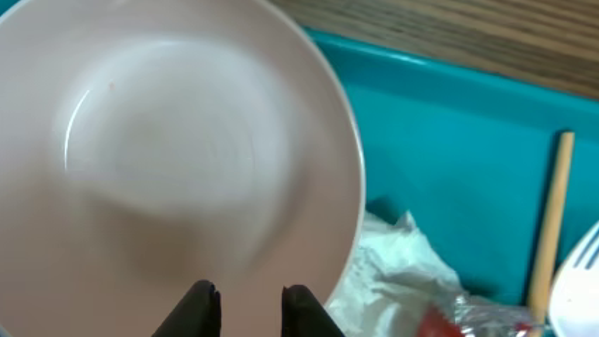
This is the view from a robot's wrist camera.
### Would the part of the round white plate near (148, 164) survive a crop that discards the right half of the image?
Yes.

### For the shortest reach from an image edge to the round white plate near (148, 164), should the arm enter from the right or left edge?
Left.

